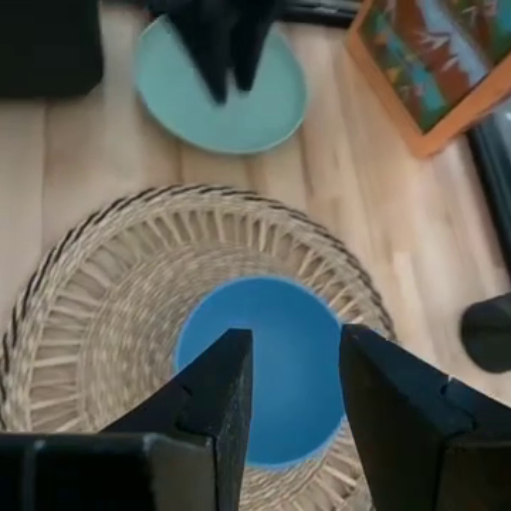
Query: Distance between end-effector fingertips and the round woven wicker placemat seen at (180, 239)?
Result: Looks like 36.1 cm.
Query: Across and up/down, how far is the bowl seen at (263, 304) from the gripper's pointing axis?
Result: It's 0.7 cm left and 12.6 cm down.
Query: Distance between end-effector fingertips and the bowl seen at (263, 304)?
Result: Looks like 29.9 cm.
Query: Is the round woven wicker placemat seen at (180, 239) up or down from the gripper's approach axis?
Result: It's down in the gripper's frame.
